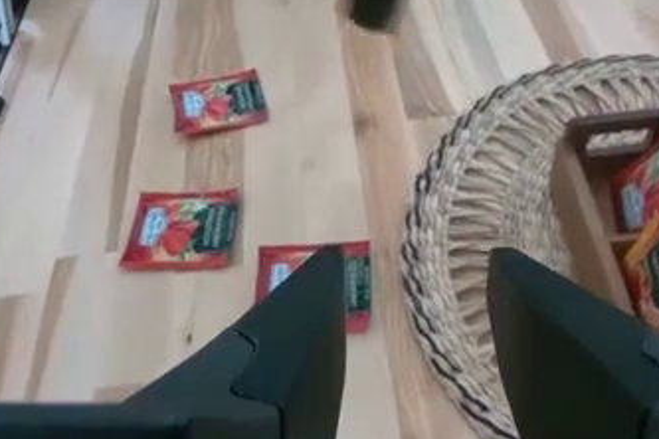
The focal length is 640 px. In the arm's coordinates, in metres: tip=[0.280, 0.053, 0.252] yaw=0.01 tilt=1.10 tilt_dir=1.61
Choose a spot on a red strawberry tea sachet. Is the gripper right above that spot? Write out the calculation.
Red strawberry tea sachet: at (282, 254)
Going straight down, the gripper lands: below the image
Gap right in the image ≈ -0.076 m
Gap up in the image ≈ 0.185 m
Image right, in the arm's axes = (cos(yaw), sin(yaw)) = (cos(0.01), sin(0.01)) = (1.000, 0.010)
Image up, in the arm's axes = (-sin(yaw), cos(yaw)) = (-0.010, 1.000)
Move = gap right * image right + gap up * image up = -0.076 * (1.000, 0.010) + 0.185 * (-0.010, 1.000) = (-0.078, 0.184) m
Target = tip + move = (0.280, 0.053) + (-0.078, 0.184) = (0.202, 0.237) m
Length of the move = sqrt((-0.078)^2 + 0.184^2) = 0.200 m
Lined up (within 0.02 m)? 0.200 >= 0.02, so no
